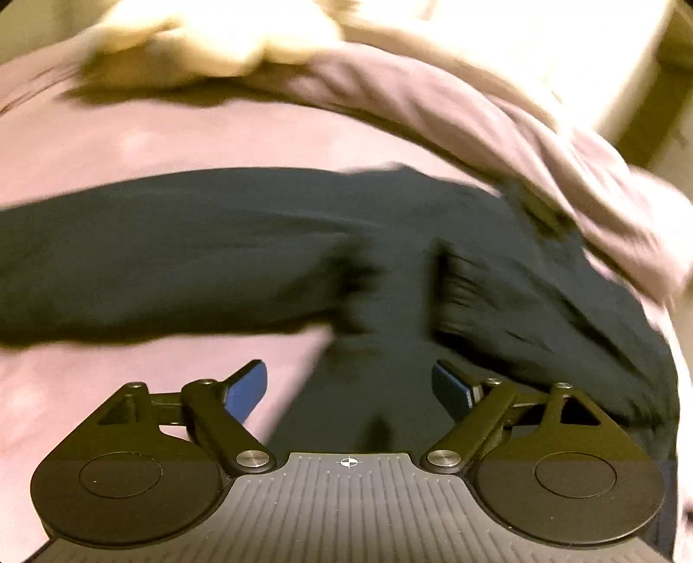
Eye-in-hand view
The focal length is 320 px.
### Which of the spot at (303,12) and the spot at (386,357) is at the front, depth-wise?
spot at (386,357)

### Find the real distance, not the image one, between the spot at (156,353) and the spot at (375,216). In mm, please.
199

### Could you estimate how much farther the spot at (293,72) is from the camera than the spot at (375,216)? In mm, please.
201

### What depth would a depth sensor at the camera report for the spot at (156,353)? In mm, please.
170

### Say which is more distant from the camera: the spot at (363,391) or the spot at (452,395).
spot at (363,391)

